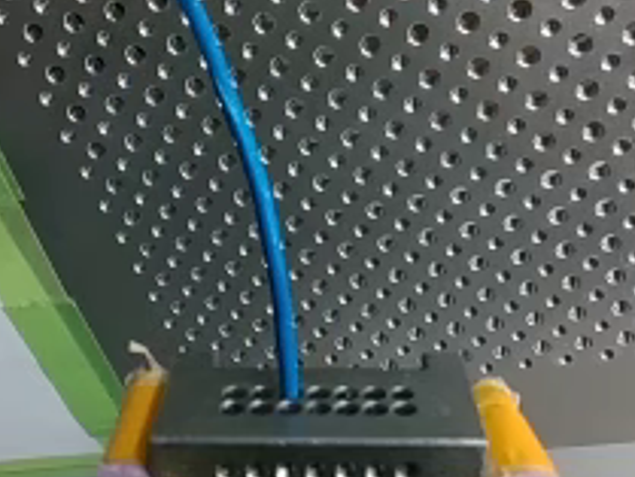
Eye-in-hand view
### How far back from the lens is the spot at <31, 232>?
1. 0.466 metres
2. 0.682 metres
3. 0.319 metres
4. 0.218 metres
1.

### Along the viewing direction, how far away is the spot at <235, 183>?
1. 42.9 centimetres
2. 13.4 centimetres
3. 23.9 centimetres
1.

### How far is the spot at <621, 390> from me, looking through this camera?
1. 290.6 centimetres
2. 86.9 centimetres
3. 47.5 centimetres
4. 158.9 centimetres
3.

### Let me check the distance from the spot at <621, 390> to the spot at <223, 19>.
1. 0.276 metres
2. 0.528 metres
1.

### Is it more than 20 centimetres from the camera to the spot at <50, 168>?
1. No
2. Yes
2.

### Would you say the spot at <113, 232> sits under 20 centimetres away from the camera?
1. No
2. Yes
1.

